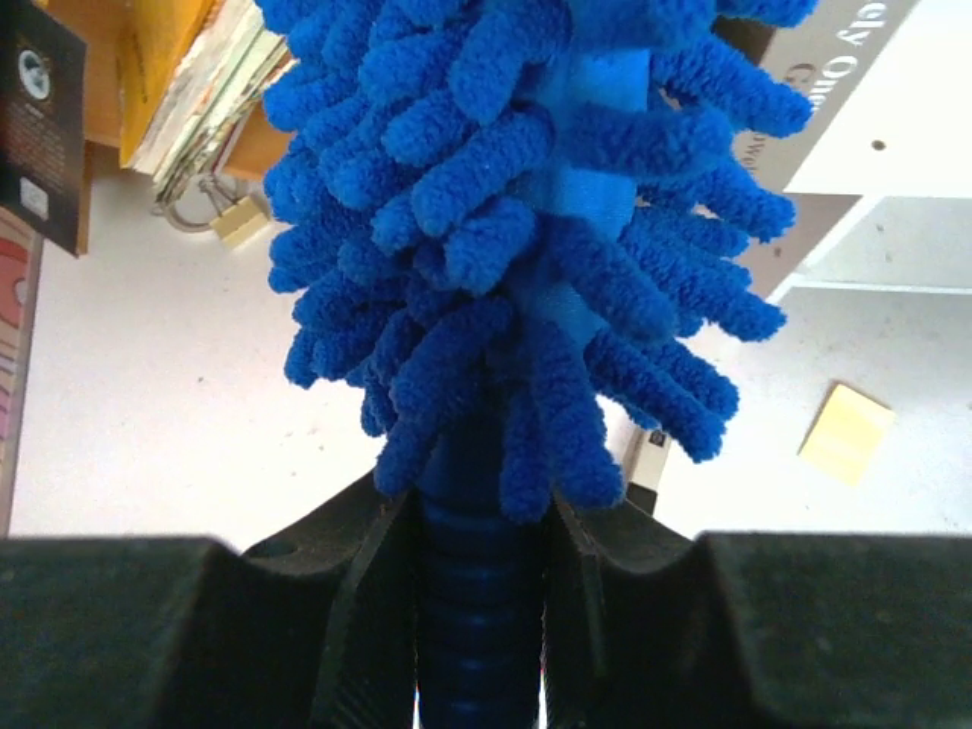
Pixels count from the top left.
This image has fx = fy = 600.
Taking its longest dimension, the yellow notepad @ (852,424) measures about 78 mm.
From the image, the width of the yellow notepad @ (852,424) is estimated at 55 mm.
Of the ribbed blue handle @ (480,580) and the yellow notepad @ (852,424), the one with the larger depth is the yellow notepad.
